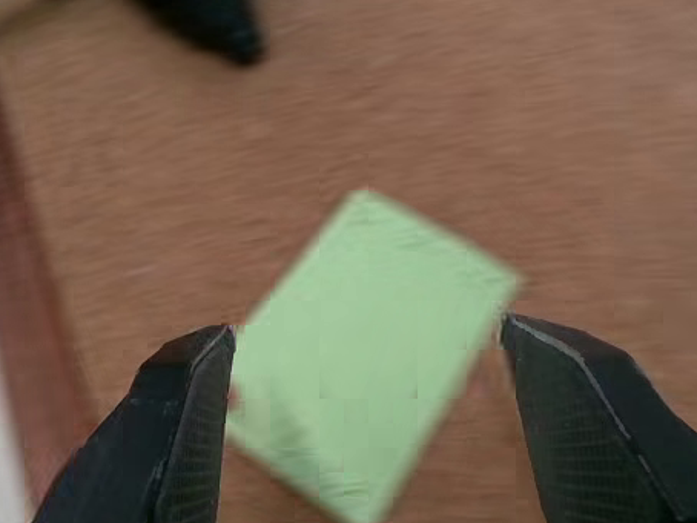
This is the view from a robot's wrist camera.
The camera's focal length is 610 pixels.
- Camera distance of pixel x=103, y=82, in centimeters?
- Looks like 19.1 cm.
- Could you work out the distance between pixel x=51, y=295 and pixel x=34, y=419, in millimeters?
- Roughly 33 mm in a straight line.
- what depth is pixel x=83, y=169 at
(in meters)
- 0.172 m or so.
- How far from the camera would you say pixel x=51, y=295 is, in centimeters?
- That's 15.0 cm.
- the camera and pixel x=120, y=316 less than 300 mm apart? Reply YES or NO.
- YES
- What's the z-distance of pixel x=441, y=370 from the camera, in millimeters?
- The depth is 143 mm.
